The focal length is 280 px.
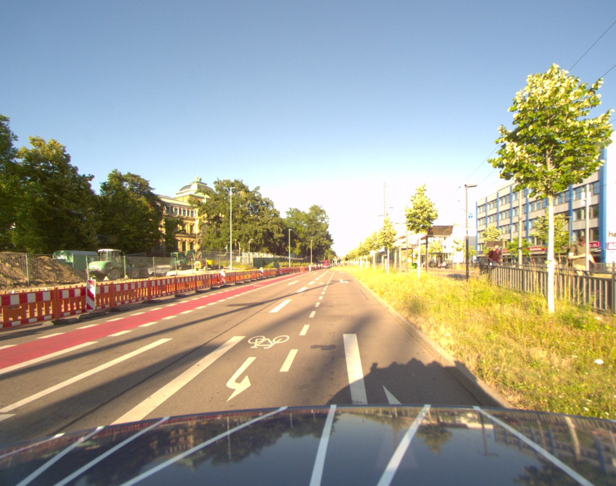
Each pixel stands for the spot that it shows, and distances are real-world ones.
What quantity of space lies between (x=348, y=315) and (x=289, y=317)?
182 cm

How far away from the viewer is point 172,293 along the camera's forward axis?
15.3 metres

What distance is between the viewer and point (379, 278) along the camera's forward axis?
21.3 meters

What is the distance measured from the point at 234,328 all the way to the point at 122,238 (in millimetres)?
53062

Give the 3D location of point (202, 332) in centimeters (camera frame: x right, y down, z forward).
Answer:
(-268, 233, 730)

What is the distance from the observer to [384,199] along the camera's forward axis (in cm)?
2920

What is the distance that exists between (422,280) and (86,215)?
150 ft

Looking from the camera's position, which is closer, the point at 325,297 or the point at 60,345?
the point at 60,345

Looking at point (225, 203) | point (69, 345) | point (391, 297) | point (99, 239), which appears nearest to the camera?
point (69, 345)

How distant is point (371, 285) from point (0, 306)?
14.4 metres

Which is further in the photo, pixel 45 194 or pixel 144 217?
pixel 144 217

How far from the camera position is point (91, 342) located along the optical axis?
6.94m

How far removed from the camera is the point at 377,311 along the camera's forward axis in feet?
28.6

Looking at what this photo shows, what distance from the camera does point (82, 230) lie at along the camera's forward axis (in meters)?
40.3

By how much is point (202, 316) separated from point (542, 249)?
59.1m

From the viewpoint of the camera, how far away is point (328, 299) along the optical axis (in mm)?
12216

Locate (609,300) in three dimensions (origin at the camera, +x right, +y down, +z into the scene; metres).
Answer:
(6.51, 1.24, 5.30)

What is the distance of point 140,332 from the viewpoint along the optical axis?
25.6ft

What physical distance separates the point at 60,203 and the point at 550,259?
167 feet

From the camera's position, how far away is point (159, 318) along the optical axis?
9.93m

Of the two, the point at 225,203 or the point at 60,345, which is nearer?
the point at 60,345

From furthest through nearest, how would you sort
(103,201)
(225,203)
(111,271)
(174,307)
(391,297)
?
(225,203), (103,201), (111,271), (174,307), (391,297)

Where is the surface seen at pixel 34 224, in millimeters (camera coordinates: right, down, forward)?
(-30574, -1895, 34962)
